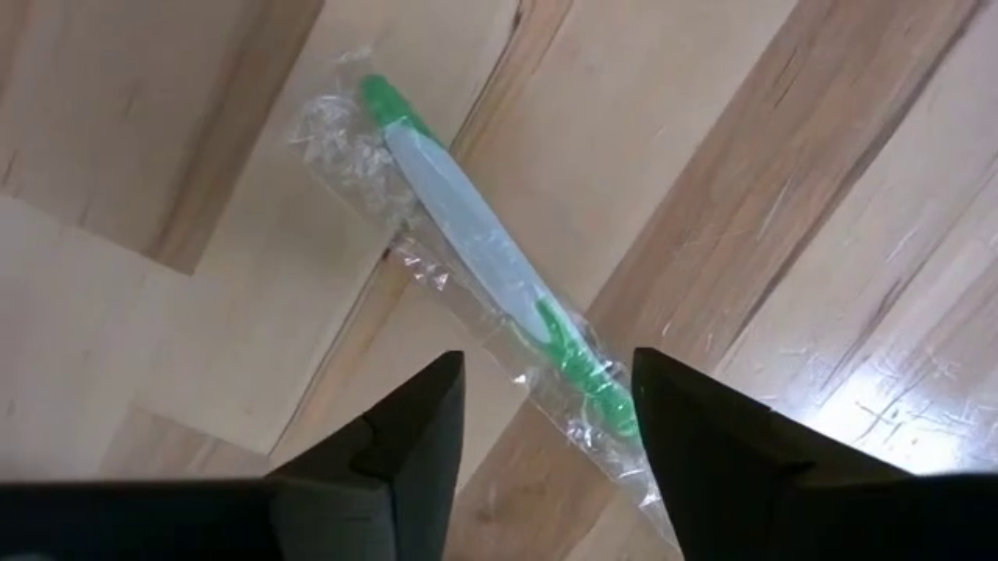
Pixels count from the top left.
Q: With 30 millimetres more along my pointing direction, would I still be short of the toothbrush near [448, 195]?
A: No
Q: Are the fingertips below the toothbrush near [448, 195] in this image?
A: Yes
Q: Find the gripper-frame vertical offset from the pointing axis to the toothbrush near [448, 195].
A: Up by 34 millimetres
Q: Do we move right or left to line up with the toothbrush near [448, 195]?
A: left
